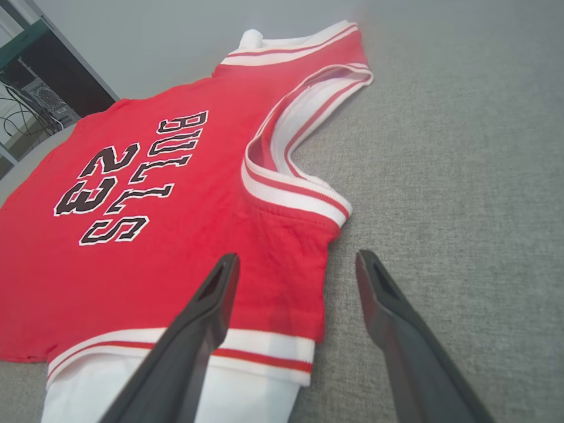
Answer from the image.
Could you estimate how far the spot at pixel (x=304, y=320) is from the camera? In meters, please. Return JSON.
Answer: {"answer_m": 0.115}
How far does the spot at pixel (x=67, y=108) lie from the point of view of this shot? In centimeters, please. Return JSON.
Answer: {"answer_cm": 108.2}
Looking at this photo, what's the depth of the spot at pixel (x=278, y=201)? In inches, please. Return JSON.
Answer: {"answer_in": 5.6}
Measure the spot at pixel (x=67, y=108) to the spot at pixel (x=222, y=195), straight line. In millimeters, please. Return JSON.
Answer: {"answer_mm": 1236}
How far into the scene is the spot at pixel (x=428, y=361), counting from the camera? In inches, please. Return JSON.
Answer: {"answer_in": 2.5}
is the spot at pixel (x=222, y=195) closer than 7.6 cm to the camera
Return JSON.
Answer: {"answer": false}
